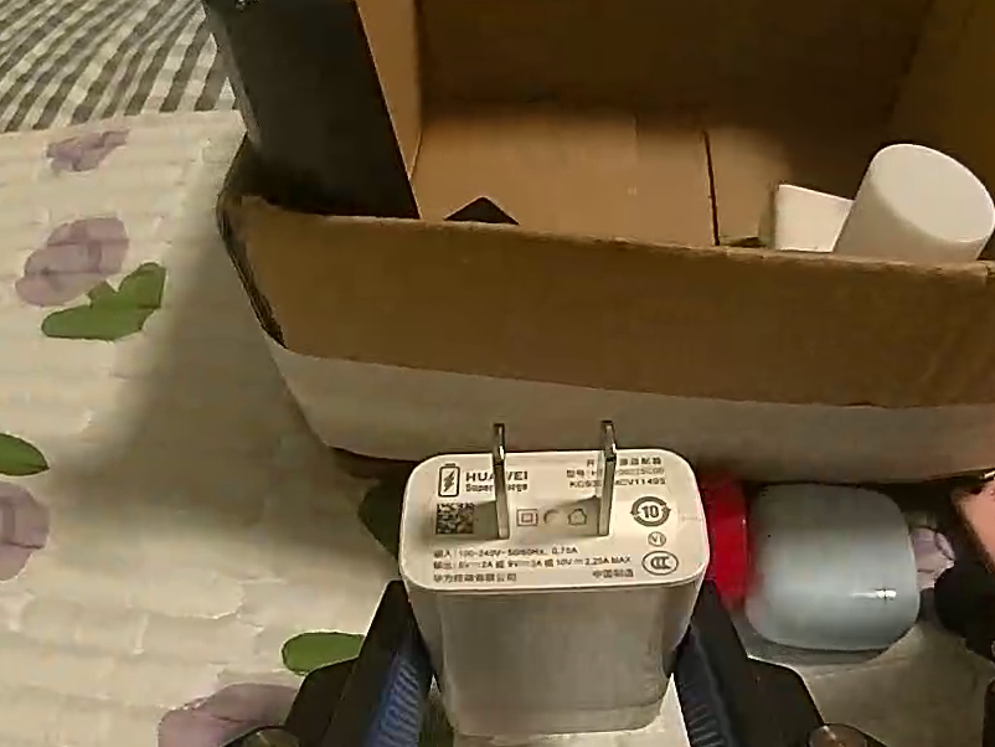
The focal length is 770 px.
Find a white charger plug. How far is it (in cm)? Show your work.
Location: (553, 592)
Edges: (403, 581), (700, 588)
Size in the image = √((700 - 403)² + (588 - 581)²) = 297 px
True size ≈ 3.8 cm
Distance from the camera = focal length × true size / size in the image = 770 × 3.8 / 297 = 9.9 cm
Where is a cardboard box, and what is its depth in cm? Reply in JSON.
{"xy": [702, 331], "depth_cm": 14.7}
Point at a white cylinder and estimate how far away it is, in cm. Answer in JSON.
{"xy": [919, 201], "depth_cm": 14.9}
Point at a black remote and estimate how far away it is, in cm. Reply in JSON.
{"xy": [305, 96], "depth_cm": 11.5}
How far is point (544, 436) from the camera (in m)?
0.182
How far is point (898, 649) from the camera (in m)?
0.181
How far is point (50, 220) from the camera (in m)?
0.260
